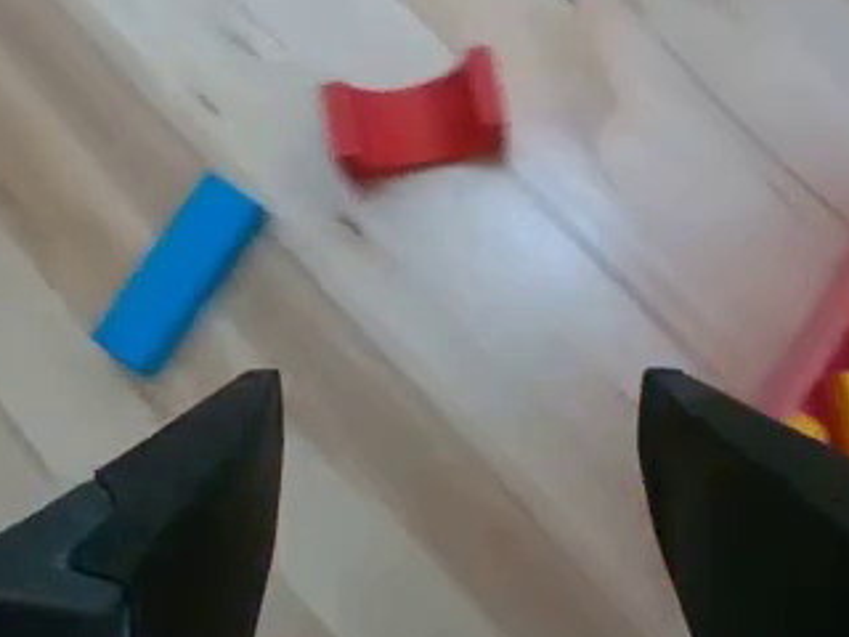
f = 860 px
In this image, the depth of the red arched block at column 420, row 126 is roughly 315 mm.
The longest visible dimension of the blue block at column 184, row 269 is 74 mm.
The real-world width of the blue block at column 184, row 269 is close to 28 mm.
